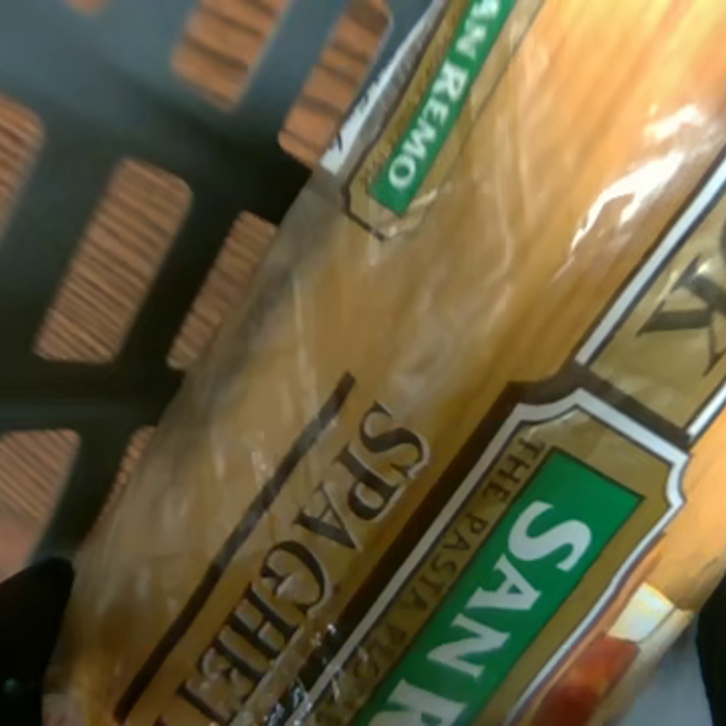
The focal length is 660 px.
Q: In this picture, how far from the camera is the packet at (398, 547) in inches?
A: 2.8
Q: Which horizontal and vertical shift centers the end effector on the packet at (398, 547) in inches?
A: right 0.1, up 0.9
